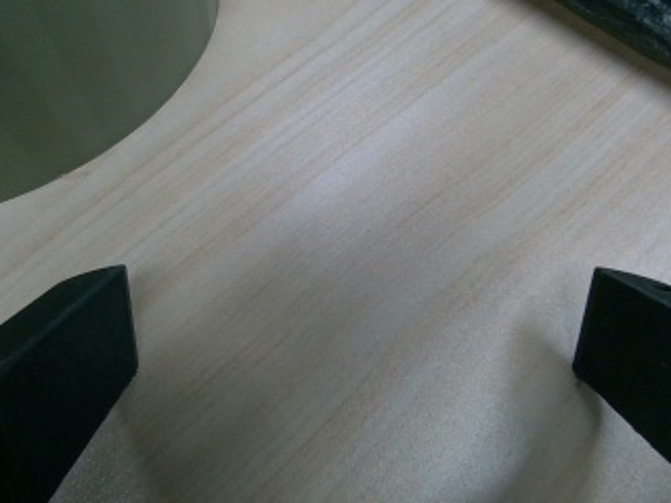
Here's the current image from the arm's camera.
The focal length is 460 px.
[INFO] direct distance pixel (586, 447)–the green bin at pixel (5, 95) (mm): 137
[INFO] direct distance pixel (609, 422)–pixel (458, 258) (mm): 45
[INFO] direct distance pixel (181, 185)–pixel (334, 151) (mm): 41
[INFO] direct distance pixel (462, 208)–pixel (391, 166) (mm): 21
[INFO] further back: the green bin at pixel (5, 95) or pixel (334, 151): pixel (334, 151)
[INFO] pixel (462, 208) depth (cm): 11.5
